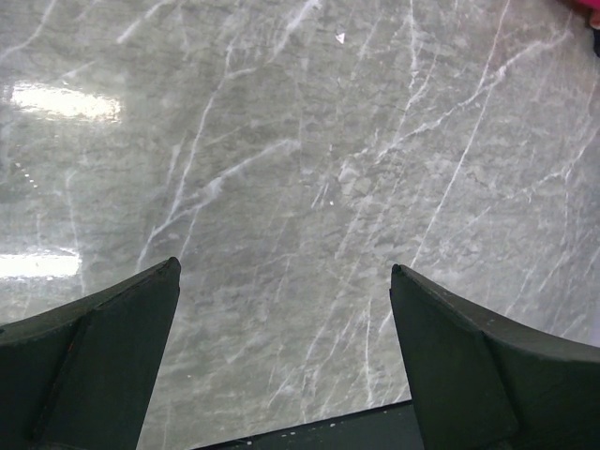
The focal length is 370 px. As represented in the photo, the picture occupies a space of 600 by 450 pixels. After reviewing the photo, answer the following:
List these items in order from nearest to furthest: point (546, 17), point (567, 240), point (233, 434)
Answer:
point (233, 434), point (546, 17), point (567, 240)

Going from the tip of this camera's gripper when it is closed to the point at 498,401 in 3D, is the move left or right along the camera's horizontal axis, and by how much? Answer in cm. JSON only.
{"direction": "right", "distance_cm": 4.5}

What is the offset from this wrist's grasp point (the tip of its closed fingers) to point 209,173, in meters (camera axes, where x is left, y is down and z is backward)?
(0.072, -0.064, -0.171)

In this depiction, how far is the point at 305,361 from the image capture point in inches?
15.83

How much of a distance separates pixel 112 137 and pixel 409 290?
25.8cm

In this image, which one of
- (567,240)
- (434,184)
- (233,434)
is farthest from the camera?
(567,240)

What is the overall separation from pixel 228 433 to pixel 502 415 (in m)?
0.372

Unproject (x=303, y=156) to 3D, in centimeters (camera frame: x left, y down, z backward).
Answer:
(-0.4, -6.9, -35.6)

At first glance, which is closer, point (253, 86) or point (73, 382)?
point (73, 382)

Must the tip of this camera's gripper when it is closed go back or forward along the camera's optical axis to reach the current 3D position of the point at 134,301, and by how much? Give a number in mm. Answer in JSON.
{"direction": "back", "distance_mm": 40}

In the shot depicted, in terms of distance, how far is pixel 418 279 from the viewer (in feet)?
0.401

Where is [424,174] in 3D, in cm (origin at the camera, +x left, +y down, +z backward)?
(-14.6, -6.1, -42.6)

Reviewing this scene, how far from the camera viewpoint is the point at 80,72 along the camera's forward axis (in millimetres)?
266

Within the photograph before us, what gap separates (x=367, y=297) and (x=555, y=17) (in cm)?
44.1

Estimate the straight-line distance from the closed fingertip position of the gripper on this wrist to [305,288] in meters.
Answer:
0.240

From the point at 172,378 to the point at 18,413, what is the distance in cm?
30.1

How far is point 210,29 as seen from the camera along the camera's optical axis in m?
0.299

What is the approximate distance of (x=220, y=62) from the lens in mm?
307

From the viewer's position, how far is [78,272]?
0.952 feet

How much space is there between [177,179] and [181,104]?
62mm

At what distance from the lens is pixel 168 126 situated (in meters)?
0.299

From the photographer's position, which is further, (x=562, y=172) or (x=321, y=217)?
(x=562, y=172)

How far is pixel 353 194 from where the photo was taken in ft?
1.277

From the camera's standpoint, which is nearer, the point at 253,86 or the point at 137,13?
the point at 137,13

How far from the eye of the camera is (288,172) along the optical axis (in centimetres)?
35.2

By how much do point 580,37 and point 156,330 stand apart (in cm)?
65.3

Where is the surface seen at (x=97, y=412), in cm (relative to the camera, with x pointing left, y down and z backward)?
(5.0, 4.6, -9.0)
